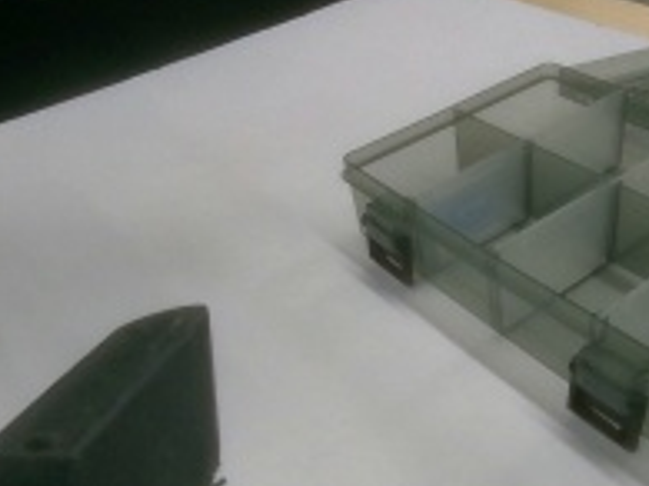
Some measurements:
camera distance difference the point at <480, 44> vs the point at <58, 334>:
6.9 in.
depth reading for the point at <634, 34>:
18.6 in.
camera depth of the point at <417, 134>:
13.1 in.
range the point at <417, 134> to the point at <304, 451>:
6.2 in.
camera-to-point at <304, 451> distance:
9.6 in.
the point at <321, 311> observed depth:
11.9 in.
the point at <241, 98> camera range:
19.3 in.
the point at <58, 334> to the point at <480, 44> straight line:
13.0 in.
